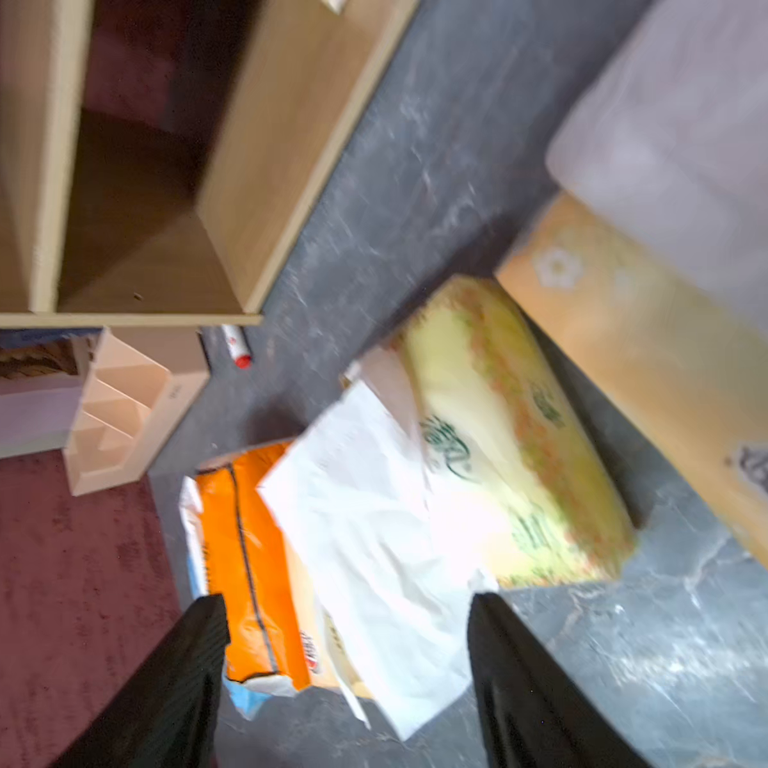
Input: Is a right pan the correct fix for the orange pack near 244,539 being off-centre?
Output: no
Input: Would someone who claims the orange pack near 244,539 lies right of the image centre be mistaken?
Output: yes
